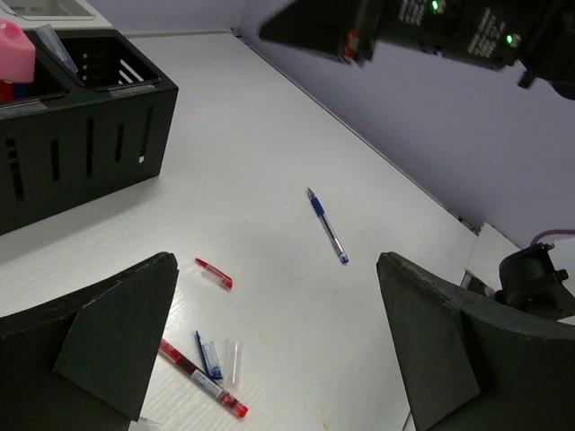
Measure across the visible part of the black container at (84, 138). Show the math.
Actual size ~ 17.2 cm
Opposite edges: (88, 30), (88, 201)
Apparent size = 201 - 30 = 171 px
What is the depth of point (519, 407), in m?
0.062
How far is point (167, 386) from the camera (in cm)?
29.7
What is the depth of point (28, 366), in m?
0.066
